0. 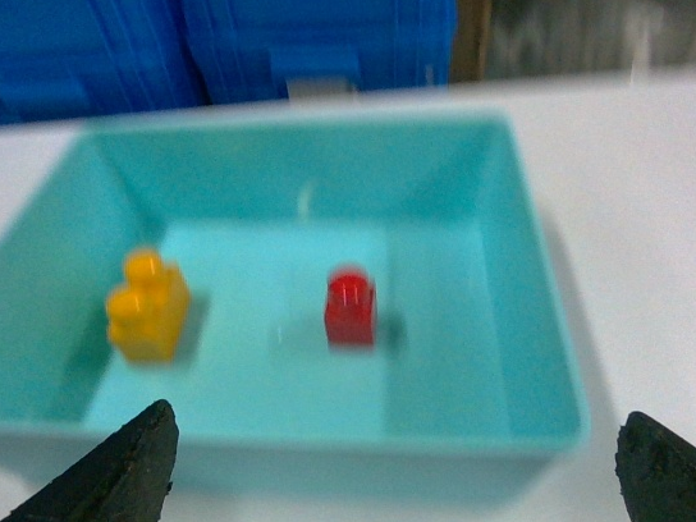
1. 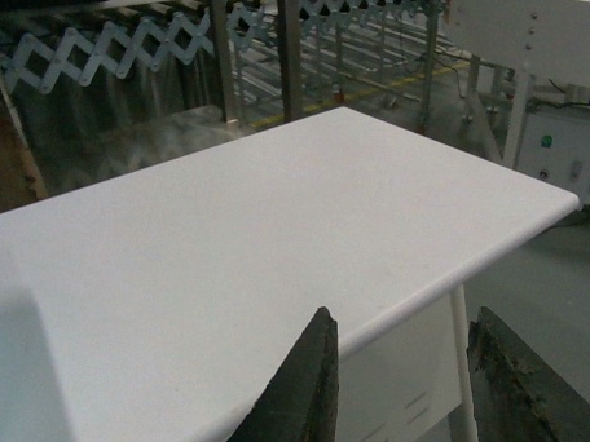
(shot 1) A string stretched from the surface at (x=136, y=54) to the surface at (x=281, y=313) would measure 1.401 m.
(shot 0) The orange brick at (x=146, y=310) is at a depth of 0.322 m.
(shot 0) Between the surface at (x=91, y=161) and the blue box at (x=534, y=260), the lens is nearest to the blue box at (x=534, y=260).
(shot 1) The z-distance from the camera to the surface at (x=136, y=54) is 1.679 m.
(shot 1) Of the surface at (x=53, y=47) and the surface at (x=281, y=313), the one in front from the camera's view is the surface at (x=281, y=313).
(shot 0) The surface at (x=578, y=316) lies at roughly 0.338 m from the camera.
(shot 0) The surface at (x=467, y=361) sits 0.323 m from the camera.
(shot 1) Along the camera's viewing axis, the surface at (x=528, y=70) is 1.587 m out.
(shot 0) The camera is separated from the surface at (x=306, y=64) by 0.637 m.
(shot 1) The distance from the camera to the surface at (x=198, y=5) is 1.793 m.
